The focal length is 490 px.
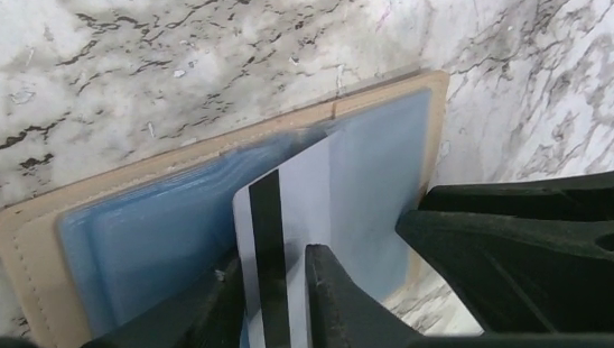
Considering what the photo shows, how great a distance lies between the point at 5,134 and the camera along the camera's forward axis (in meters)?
0.10

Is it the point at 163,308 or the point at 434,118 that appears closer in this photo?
the point at 163,308

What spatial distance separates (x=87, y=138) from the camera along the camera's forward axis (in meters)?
0.11

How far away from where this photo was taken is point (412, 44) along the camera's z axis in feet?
0.60

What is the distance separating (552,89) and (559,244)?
0.16 m

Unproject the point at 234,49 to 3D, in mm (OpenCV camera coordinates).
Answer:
(-20, -34, 133)

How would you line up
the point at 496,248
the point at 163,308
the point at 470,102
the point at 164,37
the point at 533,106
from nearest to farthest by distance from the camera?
the point at 163,308 < the point at 164,37 < the point at 496,248 < the point at 470,102 < the point at 533,106

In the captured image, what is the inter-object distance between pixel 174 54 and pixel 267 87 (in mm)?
31

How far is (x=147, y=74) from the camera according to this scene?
0.389 feet

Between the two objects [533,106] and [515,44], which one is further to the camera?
[533,106]

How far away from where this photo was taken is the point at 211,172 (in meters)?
0.13

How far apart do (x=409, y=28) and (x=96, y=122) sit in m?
0.12

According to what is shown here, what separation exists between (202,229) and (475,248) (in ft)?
0.34

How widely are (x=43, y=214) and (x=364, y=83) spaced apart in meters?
0.11

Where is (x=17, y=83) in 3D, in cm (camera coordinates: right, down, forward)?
(-6.1, -1.9, 10.0)

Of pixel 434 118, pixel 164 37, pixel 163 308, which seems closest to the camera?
pixel 163 308

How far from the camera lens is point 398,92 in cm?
18.2

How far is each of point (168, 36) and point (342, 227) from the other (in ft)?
0.31

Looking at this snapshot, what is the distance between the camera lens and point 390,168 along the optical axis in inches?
7.43

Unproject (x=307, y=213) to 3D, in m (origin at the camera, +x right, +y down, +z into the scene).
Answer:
(0.000, 0.013, 0.162)

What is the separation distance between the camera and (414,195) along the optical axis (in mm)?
207

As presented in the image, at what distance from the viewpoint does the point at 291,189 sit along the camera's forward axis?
153 mm

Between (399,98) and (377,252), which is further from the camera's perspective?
(377,252)
